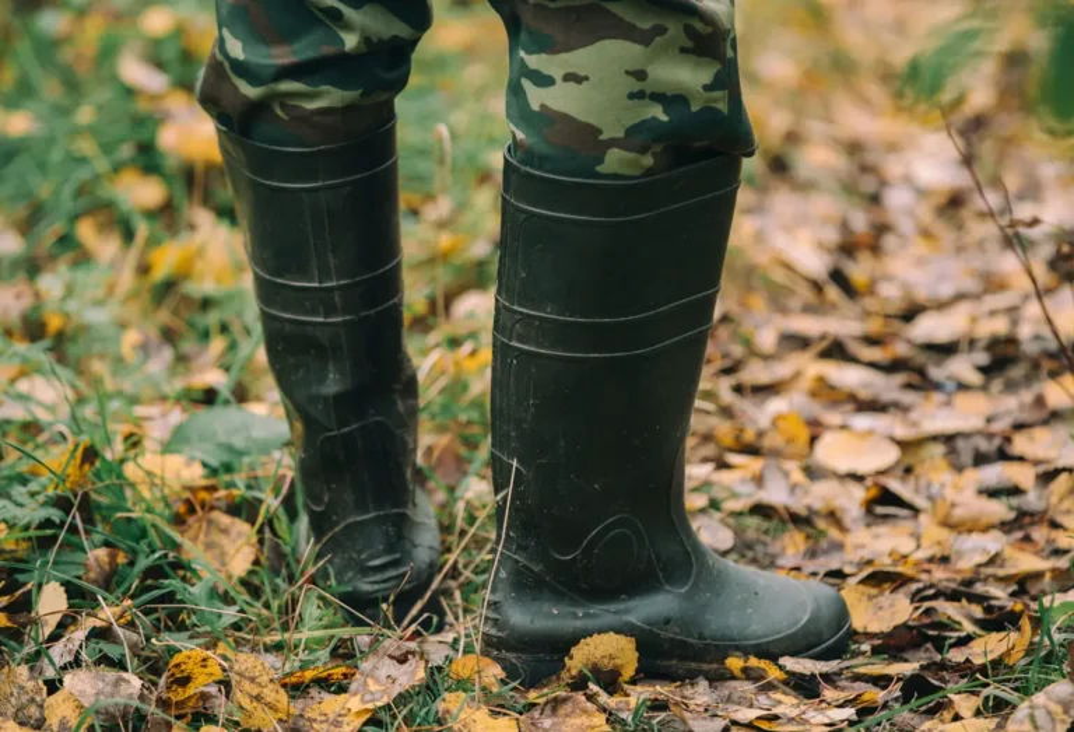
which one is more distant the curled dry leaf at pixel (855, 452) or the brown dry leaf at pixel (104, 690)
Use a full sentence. Depth comparison of the curled dry leaf at pixel (855, 452) and the brown dry leaf at pixel (104, 690): the farther is the curled dry leaf.
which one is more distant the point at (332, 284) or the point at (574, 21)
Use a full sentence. Depth comparison of the point at (332, 284) and the point at (574, 21): the farther is the point at (332, 284).
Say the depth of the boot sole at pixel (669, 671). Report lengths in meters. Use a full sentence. From the viewpoint of this photo, the boot sole at pixel (669, 671) is 1.44 m away.
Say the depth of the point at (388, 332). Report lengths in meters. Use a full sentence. Measured from the camera, the point at (388, 332) is 1.48 m away.
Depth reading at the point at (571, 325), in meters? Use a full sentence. The distance from the camera to the point at (571, 325) comes out to 1.31 m.
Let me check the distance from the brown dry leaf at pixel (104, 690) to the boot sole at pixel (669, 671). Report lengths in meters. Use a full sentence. The brown dry leaf at pixel (104, 690) and the boot sole at pixel (669, 671) sit about 0.44 m from each other.
